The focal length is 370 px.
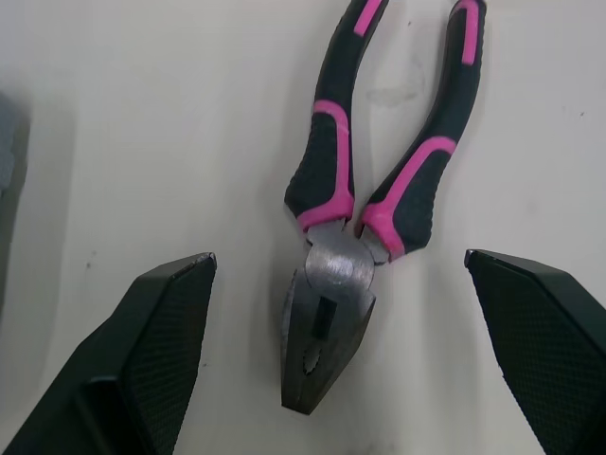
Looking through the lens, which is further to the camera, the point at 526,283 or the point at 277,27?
the point at 277,27

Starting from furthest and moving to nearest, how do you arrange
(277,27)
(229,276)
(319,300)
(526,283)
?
(277,27) > (229,276) > (319,300) > (526,283)

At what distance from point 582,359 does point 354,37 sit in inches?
4.69

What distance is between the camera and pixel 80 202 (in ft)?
0.451

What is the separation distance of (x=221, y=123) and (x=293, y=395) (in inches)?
4.05

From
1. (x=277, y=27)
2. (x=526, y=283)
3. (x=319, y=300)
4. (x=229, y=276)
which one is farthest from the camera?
(x=277, y=27)

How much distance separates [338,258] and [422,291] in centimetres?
3.9

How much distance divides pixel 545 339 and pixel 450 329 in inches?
2.35

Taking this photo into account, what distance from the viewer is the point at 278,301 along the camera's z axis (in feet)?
0.427

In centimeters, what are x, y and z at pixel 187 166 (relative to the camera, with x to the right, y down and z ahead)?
(-4.5, -2.4, 14.3)

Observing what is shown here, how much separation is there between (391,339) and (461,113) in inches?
3.22

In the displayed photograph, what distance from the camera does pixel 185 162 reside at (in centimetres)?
14.3

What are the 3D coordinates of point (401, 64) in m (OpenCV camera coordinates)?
(0.039, -0.067, 0.150)

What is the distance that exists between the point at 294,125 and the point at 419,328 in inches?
3.48

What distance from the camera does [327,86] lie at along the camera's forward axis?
0.419 ft

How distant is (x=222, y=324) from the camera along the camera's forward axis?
12.8 cm

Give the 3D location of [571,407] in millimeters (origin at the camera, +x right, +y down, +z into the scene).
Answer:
(46, 31, 63)

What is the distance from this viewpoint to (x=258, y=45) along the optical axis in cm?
15.4

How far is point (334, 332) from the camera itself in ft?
0.349

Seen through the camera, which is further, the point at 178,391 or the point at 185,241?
the point at 185,241

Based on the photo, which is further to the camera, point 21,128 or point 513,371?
point 21,128

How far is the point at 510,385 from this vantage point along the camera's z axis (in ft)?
0.268

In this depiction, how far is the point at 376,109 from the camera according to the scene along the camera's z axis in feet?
0.478
